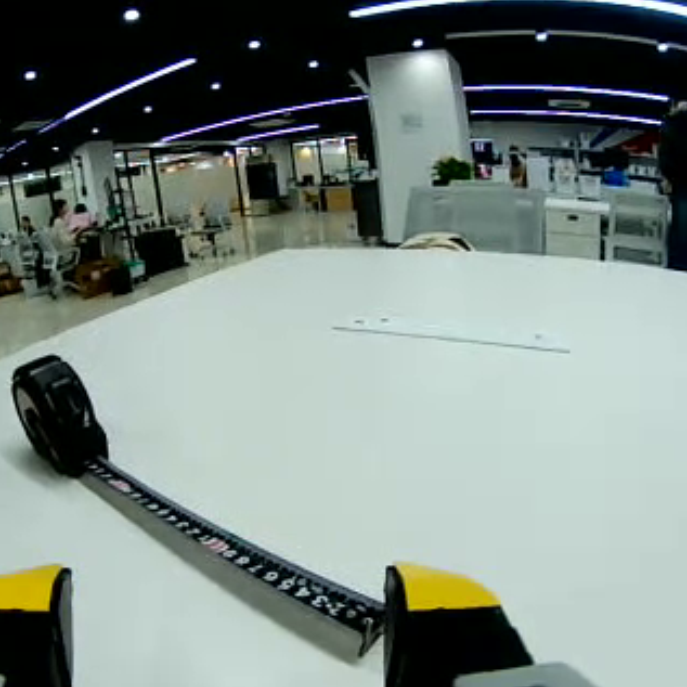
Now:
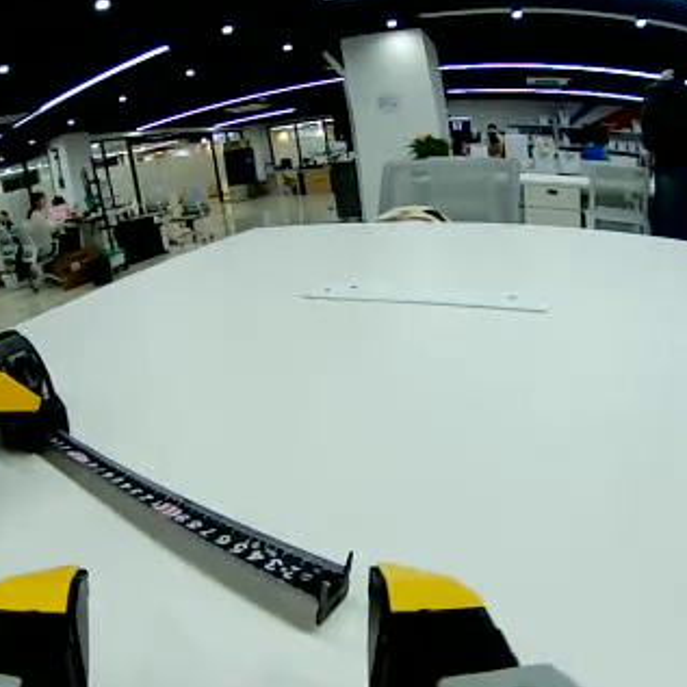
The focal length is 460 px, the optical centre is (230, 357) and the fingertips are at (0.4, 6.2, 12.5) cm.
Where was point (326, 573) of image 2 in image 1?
[369, 610]
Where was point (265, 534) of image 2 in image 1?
[311, 571]
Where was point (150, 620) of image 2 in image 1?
[189, 649]
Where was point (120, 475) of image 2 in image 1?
[165, 507]
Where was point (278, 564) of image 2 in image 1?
[324, 601]
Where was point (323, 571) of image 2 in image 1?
[367, 608]
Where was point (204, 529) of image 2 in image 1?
[252, 565]
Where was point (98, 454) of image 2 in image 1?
[141, 484]
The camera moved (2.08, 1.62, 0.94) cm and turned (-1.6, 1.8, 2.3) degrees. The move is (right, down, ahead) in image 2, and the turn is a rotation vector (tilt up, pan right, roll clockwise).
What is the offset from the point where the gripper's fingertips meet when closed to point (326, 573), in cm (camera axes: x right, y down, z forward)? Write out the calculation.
In image 1: (369, 610)
Lens distortion: too large to triangulate
Depth by eye ≈ 17.0 cm
Right of the camera ≈ 3.9 cm
Down from the camera ≈ 8.8 cm
From the fingertips = (right, down, depth) - fingertips = (3.9, 8.8, 17.0) - (0.4, 6.2, 12.5) = (3.5, 2.6, 4.5) cm
Between the fingers? no
